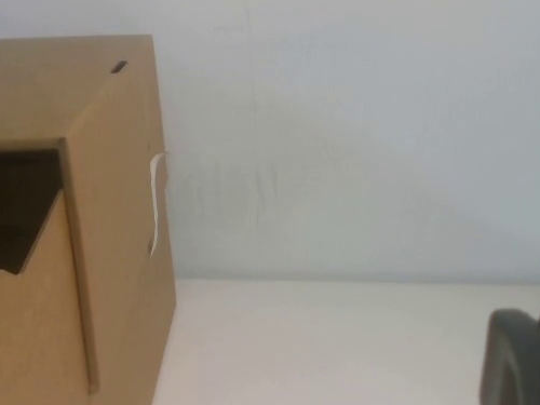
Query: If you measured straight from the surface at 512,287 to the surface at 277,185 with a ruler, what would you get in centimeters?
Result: From the surface at 512,287 to the surface at 277,185 it is 28.3 centimetres.
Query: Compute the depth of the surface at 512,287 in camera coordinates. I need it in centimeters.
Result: The depth of the surface at 512,287 is 71.4 centimetres.
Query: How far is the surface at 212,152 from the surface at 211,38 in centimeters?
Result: distance from the surface at 212,152 to the surface at 211,38 is roughly 11.7 centimetres
